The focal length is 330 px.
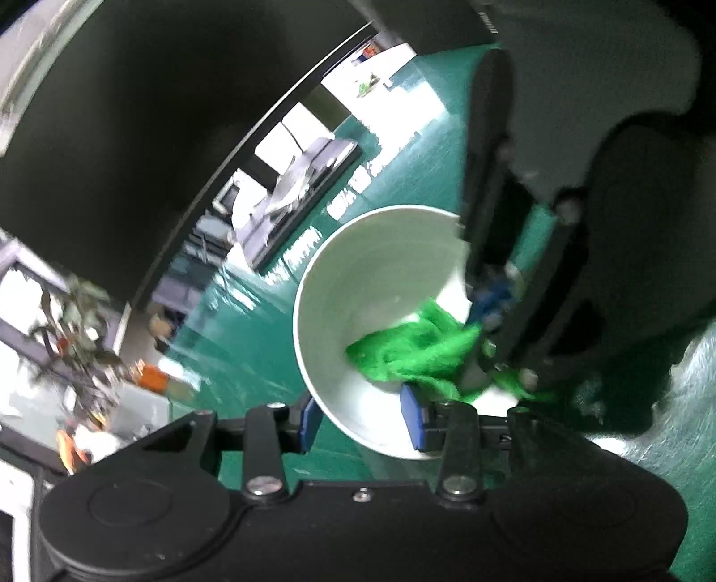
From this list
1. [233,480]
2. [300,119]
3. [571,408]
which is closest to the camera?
[571,408]

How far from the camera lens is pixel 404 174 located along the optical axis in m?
0.292

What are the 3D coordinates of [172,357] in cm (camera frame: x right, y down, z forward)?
(-33.7, 8.8, 51.8)

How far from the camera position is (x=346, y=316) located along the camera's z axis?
0.521 ft

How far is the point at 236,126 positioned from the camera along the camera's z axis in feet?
1.168

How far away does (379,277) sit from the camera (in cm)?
16.1

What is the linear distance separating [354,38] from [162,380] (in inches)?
24.81

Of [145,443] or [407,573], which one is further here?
[145,443]

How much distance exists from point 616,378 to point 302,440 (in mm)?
132

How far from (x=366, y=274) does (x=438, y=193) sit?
0.425 feet

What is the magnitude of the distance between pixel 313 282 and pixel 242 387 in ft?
0.700

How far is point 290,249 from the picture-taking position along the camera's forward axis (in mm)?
376

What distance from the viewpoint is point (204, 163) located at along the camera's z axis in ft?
1.193

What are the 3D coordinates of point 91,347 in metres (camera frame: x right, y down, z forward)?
(-0.538, 0.077, 0.493)

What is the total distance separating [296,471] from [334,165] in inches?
13.50

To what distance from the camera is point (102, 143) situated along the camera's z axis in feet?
0.924

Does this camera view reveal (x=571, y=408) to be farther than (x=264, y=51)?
No

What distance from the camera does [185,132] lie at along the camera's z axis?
0.330 m

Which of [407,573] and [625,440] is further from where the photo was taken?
[625,440]

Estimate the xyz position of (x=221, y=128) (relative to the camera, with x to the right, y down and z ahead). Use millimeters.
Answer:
(-179, -227, 349)

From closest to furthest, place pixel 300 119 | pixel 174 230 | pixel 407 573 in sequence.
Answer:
1. pixel 407 573
2. pixel 174 230
3. pixel 300 119

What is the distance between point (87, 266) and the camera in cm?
34.8

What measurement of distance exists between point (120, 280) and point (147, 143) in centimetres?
19.6
